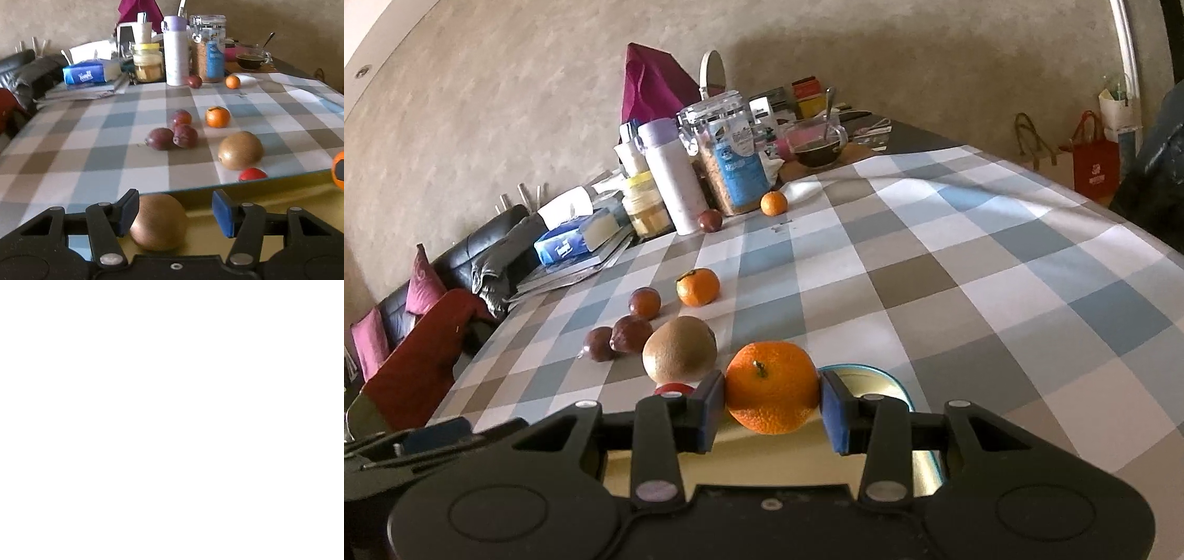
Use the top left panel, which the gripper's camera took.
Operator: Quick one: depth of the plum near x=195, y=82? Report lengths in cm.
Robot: 55.0 centimeters
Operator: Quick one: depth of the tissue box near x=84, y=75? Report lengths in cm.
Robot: 61.9 centimeters
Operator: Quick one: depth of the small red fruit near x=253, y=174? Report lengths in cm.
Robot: 23.6 centimeters
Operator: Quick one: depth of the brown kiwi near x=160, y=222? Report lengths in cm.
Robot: 17.6 centimeters
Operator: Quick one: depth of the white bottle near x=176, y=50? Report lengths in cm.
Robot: 54.6 centimeters
